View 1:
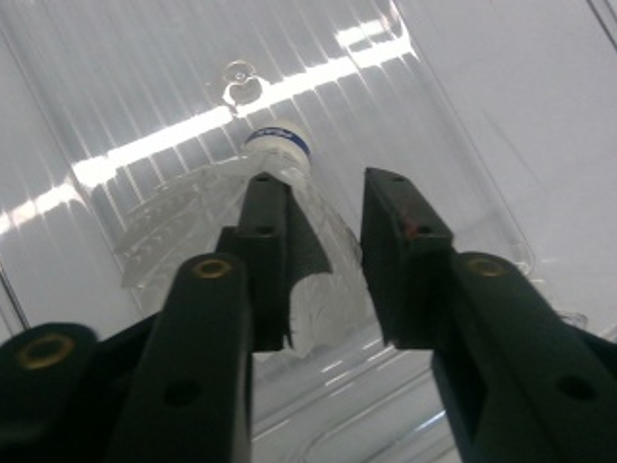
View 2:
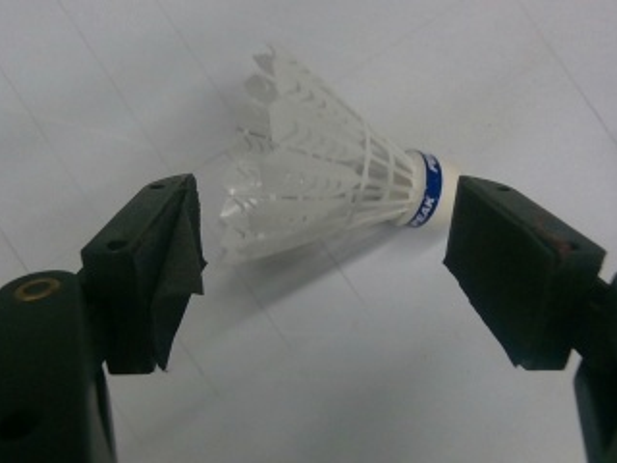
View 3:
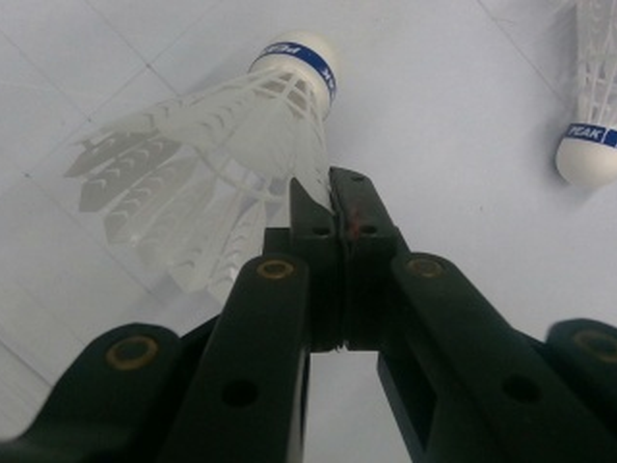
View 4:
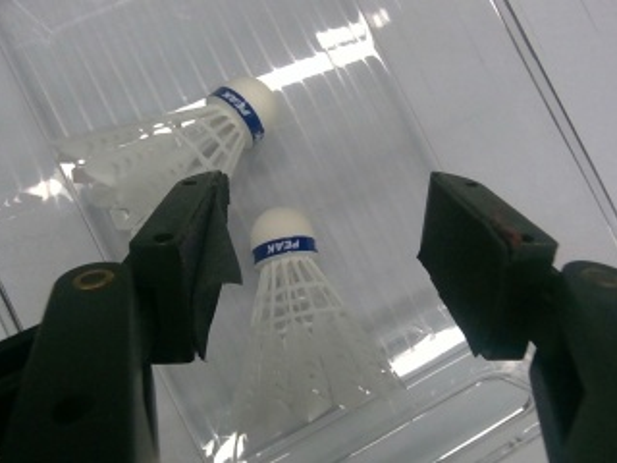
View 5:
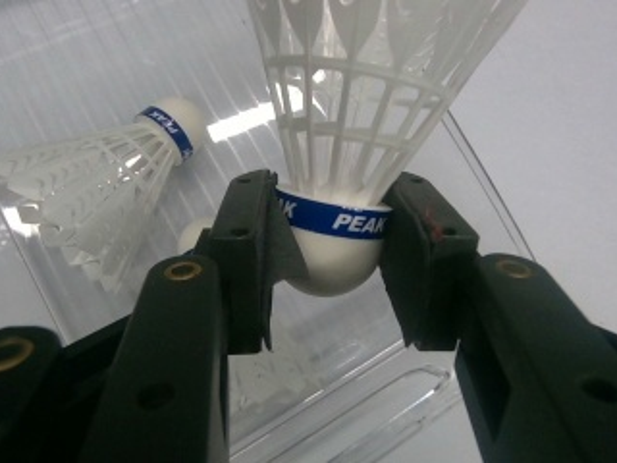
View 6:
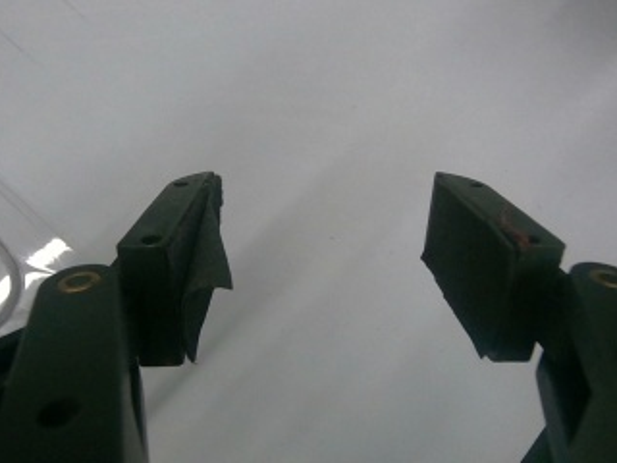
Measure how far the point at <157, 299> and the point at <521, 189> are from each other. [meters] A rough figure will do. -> 0.18 m
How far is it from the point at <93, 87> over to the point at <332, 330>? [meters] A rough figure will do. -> 0.15 m
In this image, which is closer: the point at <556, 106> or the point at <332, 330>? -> the point at <332, 330>
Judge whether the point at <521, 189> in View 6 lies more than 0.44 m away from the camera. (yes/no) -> no
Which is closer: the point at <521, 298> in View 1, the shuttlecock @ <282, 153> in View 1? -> the point at <521, 298> in View 1
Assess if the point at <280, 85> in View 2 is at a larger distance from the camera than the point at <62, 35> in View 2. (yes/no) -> no
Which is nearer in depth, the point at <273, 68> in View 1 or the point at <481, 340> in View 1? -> the point at <481, 340> in View 1
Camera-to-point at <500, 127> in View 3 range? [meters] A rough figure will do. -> 0.18 m
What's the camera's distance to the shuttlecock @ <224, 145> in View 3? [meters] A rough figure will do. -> 0.13 m
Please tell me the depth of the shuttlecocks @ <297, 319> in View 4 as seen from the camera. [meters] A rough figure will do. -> 0.14 m
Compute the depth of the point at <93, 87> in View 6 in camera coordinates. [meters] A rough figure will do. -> 0.19 m
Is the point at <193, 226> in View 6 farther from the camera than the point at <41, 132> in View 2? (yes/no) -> no
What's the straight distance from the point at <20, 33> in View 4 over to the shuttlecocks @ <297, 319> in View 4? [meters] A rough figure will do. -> 0.17 m
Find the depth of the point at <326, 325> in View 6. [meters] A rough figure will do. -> 0.18 m
